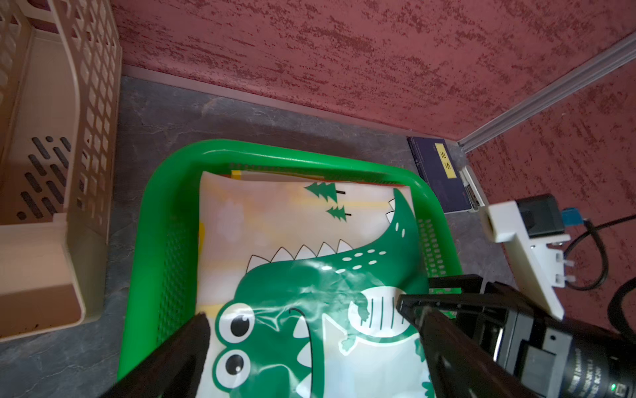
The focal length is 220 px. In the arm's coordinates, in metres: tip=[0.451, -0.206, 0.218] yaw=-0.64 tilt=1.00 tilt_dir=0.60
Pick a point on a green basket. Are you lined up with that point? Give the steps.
Green basket: at (162, 297)
Where the gripper would land, going straight down: (260, 318)
Error right in the picture ≈ -0.070 m
Error up in the picture ≈ 0.013 m
Picture right, in the arm's axes = (cos(yaw), sin(yaw)) = (cos(-0.64), sin(-0.64)) = (0.802, -0.597)
Picture up, in the arm's axes = (-sin(yaw), cos(yaw)) = (0.597, 0.802)
Move = error right * picture right + error up * picture up = -0.070 * (0.802, -0.597) + 0.013 * (0.597, 0.802) = (-0.048, 0.052) m
Target = tip + move = (0.451, -0.206) + (-0.048, 0.052) = (0.403, -0.154) m
Distance to move = sqrt((-0.048)^2 + 0.052^2) = 0.071 m
Lined up (within 0.02 m)? 0.071 >= 0.02, so no
